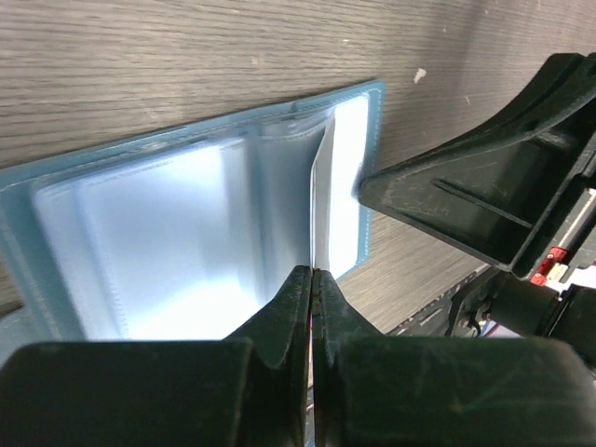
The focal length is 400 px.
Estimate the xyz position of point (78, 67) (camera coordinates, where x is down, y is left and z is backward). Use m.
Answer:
(-0.040, 0.056, -0.105)

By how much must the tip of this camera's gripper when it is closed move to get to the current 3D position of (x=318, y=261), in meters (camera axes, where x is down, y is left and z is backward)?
(0.000, -0.006, -0.047)

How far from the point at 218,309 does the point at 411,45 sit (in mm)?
153

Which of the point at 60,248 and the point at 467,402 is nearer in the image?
the point at 467,402

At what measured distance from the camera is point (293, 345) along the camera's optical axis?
3.03 inches

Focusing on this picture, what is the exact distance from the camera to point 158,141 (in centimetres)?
12.6

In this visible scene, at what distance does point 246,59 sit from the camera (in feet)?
0.448

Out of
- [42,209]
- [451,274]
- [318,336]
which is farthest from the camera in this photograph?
[451,274]

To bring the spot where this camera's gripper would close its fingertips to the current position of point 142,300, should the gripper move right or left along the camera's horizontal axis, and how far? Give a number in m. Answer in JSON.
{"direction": "left", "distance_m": 0.057}

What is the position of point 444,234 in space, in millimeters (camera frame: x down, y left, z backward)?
(5, -70, -187)

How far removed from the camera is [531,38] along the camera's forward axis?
0.935 feet

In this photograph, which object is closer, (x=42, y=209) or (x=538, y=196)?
(x=42, y=209)

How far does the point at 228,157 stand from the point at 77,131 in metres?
0.048

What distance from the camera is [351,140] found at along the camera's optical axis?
0.604ft

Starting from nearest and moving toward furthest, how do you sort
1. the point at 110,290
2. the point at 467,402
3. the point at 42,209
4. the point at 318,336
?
the point at 467,402, the point at 318,336, the point at 42,209, the point at 110,290

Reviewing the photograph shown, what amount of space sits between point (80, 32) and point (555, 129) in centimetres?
17.3

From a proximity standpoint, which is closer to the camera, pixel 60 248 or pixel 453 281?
pixel 60 248

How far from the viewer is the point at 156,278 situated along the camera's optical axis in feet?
0.464

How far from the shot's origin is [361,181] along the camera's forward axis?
0.201 metres

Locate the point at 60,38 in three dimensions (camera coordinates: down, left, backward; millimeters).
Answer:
(-45, 58, -100)

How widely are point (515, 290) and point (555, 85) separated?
0.303m

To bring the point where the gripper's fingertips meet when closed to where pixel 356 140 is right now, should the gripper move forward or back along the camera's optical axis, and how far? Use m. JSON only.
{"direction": "forward", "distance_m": 0.037}

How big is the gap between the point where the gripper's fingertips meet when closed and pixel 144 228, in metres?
0.059

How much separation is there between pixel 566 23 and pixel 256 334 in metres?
0.380

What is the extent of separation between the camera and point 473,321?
41.5 cm

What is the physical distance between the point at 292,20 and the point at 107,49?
0.065m

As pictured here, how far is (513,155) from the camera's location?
172 millimetres
